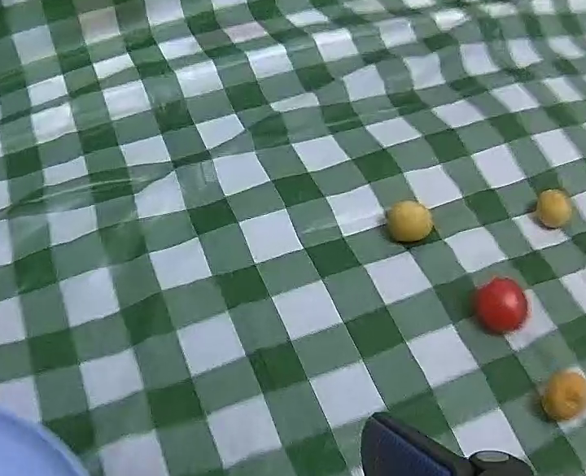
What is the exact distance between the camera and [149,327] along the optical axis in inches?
13.26

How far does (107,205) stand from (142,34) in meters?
0.20

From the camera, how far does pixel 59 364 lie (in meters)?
0.32

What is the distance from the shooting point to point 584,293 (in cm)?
35.6

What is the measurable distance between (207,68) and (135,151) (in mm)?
102

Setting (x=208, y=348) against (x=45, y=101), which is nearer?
(x=208, y=348)

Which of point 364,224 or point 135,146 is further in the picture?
point 135,146

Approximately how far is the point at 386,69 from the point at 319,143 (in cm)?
10.4

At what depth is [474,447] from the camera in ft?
0.96

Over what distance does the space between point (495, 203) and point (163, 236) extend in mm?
225

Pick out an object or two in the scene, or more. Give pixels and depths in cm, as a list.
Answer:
- green checked cloth (185,133): 43.3 cm

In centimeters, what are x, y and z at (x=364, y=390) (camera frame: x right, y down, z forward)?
(3.9, 8.0, 31.4)

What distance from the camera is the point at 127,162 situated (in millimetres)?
415

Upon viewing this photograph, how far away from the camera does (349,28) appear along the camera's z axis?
50.9cm

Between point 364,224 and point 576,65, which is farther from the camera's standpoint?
point 576,65

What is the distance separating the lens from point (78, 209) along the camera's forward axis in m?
0.39

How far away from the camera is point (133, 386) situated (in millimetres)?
314

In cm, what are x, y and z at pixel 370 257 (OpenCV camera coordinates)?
(4.8, 1.2, 37.0)
